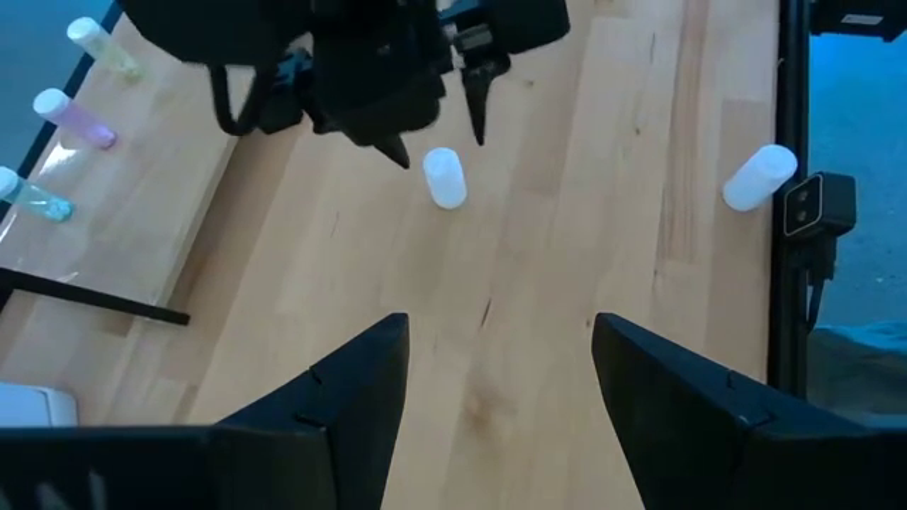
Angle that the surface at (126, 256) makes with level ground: 0 degrees
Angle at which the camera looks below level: 69 degrees
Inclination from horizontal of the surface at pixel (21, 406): 85 degrees
